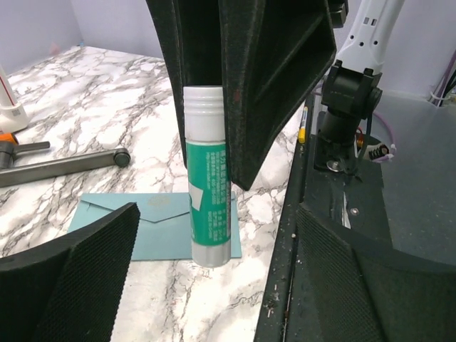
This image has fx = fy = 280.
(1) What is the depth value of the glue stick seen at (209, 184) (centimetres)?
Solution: Somewhere near 11.8 centimetres.
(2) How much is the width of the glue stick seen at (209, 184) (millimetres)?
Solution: I'd say 17 millimetres.
